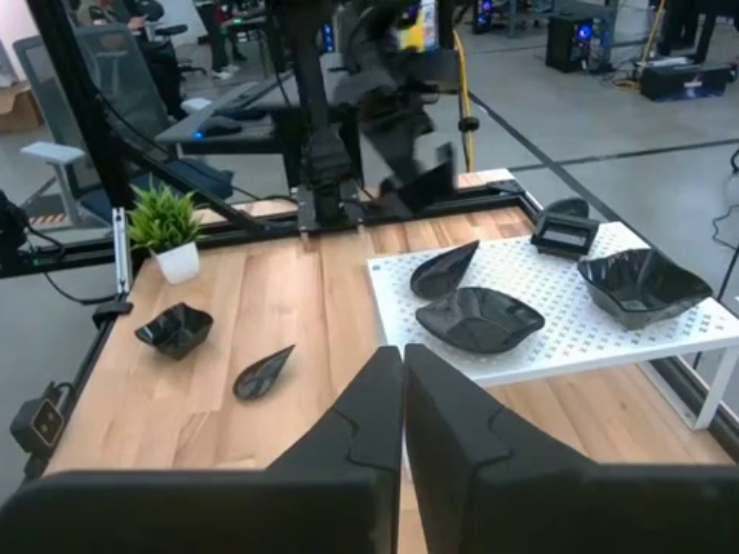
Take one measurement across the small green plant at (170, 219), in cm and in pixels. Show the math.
Real span ≈ 10.6 cm
Opposite edges: (130, 219), (199, 219)
Span in the image = 199 - 130 = 69 px
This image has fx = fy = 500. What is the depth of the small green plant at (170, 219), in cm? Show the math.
Depth = focal length · real span / span in the image = 500 · 10.6 / 69 = 76.8 cm
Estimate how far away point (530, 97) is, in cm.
422.8
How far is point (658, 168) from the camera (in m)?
2.883
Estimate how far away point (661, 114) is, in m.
3.607
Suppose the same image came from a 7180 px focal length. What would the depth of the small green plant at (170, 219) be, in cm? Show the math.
Depth = focal length · real span / span in the image = 7180 · 10.6 / 69 = 1103.0 cm
